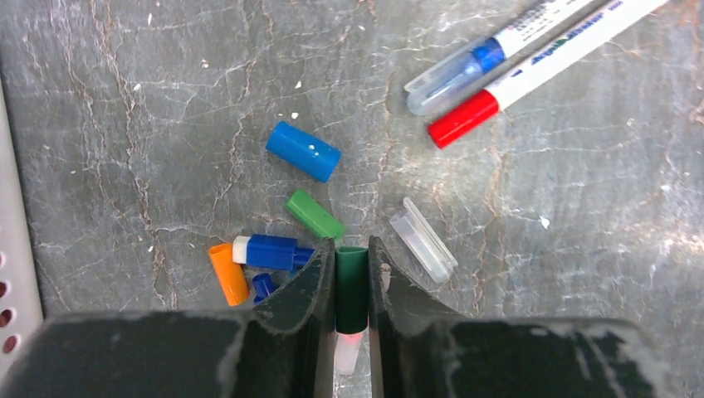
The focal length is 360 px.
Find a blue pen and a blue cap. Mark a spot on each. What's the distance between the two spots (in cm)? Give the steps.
Blue pen: pixel (433, 89), depth ≈ 15.2 cm
Blue cap: pixel (294, 145), depth ≈ 15.5 cm
Offset across the image ≈ 6.4 cm
Depth offset = 15.5 − 15.2 = 0.3 cm
Distance = √(offset across the image² + depth offset²) = √(6.4² + 0.3²) = 6.4 cm
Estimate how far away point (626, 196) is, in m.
0.173
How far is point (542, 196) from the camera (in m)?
0.174
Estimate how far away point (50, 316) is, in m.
0.195
